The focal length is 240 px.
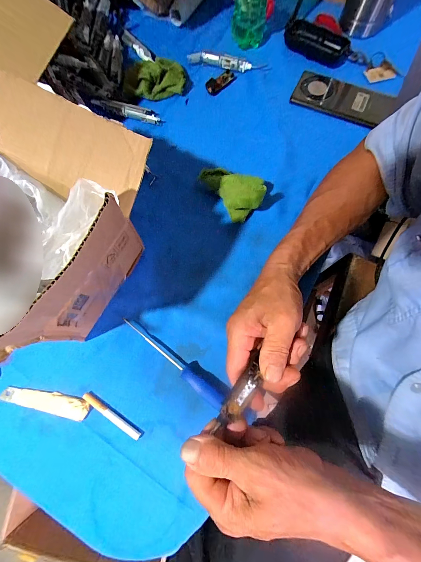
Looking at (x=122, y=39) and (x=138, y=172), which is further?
(x=122, y=39)

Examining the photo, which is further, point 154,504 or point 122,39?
point 122,39

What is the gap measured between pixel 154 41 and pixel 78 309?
560mm

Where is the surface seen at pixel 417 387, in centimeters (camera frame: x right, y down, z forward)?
(23.8, 12.2, 27.6)

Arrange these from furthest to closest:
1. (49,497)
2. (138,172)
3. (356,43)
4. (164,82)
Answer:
(356,43) > (164,82) > (49,497) > (138,172)

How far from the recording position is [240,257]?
345mm

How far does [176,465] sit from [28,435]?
0.18 metres

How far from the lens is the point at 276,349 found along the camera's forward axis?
0.23 metres

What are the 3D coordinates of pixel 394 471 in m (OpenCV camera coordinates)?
(0.204, 0.211, 0.267)

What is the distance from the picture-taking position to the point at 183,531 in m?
0.26

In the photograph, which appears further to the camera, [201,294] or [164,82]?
[164,82]

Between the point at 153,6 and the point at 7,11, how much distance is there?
31.6cm

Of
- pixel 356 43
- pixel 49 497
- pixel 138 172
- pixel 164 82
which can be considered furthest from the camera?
pixel 356 43

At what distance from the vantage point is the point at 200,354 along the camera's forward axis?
1.019 ft

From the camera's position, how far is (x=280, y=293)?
0.788 feet

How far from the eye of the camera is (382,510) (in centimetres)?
18.2

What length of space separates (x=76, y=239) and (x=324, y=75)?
0.50 metres

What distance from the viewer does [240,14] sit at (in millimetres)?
426

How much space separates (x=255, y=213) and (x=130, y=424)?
12.82 inches

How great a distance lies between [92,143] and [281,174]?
0.905 ft

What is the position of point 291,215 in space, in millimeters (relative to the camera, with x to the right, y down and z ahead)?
(121, -97, 358)

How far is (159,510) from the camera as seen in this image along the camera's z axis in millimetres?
265

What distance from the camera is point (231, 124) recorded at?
0.42 metres
